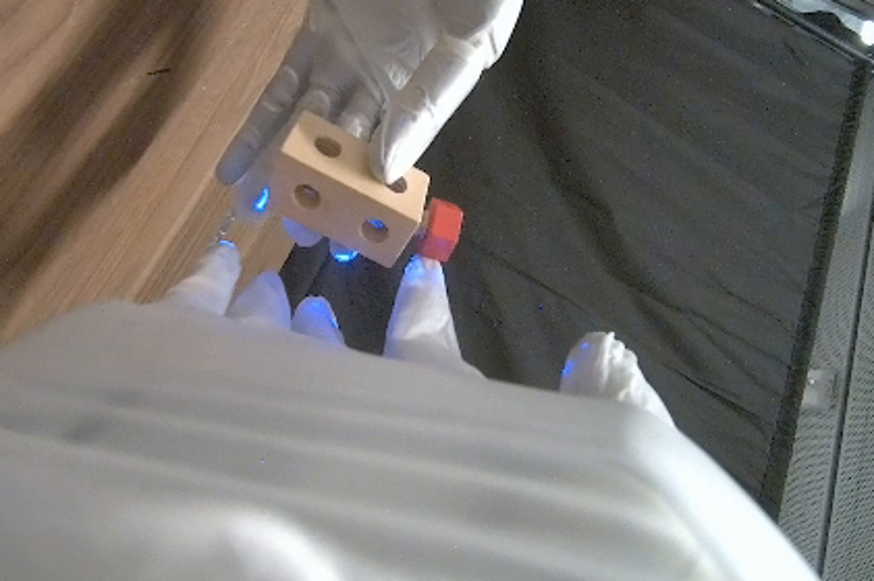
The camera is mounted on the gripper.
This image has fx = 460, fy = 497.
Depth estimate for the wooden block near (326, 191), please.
about 20.0 centimeters
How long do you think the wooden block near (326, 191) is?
about 6.6 centimeters
